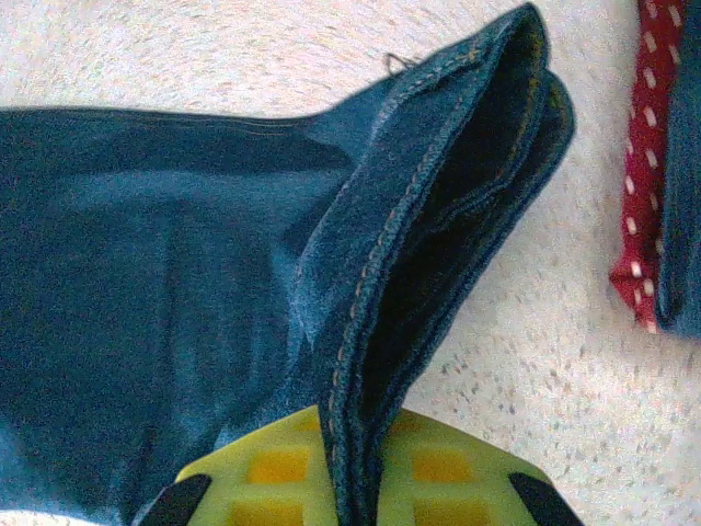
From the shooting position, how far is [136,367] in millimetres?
240

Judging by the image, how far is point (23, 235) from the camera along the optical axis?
28.6 centimetres

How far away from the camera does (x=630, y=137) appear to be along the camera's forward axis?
17.7 centimetres

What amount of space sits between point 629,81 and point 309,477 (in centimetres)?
23.8

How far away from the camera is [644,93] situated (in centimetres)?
17.7

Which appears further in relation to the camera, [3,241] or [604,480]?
[3,241]

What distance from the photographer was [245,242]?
0.797ft

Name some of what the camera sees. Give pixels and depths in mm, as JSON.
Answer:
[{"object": "dark blue denim skirt", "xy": [164, 274], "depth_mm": 251}, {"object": "red dotted skirt", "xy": [639, 164], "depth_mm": 171}]

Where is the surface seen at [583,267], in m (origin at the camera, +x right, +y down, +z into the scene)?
(0.107, 0.000, 0.197)

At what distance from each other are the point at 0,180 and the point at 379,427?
0.35 metres

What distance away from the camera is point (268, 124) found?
0.871 feet

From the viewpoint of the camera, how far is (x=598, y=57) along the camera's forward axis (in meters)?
0.22

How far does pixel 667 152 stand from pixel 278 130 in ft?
0.64

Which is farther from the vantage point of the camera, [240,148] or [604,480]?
[240,148]

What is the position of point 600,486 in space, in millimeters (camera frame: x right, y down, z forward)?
(103, 90, 175)

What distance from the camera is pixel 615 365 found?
18.4cm

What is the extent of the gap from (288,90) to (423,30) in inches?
3.49

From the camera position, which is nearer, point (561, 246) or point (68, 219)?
point (561, 246)
